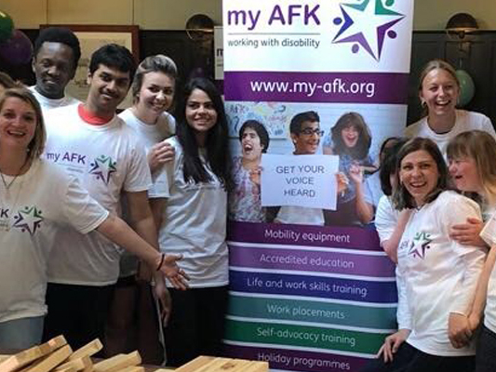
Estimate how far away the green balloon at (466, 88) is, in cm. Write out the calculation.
Endpoints: (462, 69), (465, 106)
True size ≈ 34.4 cm
Apparent size = √((465 − 462)² + (106 − 69)²) = 37 px
Focal length ≈ 820 px
Depth = focal length × true size ÷ apparent size = 820 × 34.4 ÷ 37 = 762.4 cm
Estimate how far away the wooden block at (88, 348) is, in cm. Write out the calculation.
Endpoints: (69, 359), (101, 341)
True size ≈ 9.1 cm
Apparent size = √((101 − 69)² + (359 − 341)²) = 37 px
Depth = focal length × true size ÷ apparent size = 820 × 9.1 ÷ 37 = 201.7 cm
